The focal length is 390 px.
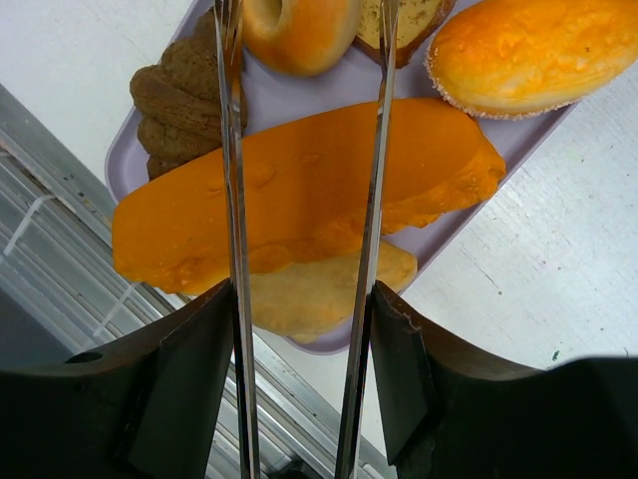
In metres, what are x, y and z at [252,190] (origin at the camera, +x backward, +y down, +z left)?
(-0.214, -0.030, 0.037)

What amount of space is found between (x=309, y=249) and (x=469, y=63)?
11.7 centimetres

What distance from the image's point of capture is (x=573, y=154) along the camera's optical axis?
0.243m

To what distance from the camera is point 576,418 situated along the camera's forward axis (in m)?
0.035

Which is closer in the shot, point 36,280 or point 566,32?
point 566,32

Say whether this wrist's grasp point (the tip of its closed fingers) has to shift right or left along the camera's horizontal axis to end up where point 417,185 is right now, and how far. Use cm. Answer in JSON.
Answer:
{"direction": "right", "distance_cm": 5.4}

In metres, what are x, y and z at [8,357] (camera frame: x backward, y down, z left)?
(-0.347, 0.101, 0.279)

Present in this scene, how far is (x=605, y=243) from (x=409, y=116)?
16.1 cm

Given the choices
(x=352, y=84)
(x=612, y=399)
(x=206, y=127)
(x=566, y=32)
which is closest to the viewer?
(x=612, y=399)

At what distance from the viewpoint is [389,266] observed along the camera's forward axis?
0.220 m

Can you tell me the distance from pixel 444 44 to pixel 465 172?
61mm

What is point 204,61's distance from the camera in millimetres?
222

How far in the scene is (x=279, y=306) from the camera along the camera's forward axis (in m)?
0.235

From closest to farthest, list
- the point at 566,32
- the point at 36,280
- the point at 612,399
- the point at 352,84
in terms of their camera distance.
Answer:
the point at 612,399
the point at 566,32
the point at 352,84
the point at 36,280

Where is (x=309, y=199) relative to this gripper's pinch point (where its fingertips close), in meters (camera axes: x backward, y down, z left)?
(-0.053, -0.040, -0.001)

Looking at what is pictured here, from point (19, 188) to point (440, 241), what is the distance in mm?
329

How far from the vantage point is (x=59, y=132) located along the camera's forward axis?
28.8 centimetres

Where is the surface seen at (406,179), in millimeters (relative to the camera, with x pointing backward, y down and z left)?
(-193, -33, -43)

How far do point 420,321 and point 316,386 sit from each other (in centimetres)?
22.7

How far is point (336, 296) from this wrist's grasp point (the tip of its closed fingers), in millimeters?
80

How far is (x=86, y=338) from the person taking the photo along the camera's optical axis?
1.088 feet

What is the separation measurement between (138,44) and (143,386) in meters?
0.270

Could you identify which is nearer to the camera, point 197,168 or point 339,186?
point 339,186

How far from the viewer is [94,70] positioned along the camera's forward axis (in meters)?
0.273

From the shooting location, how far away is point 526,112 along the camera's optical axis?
202mm

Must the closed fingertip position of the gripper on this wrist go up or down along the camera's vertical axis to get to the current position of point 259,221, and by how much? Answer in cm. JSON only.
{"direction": "up", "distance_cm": 2.9}

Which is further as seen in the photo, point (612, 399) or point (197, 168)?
point (197, 168)
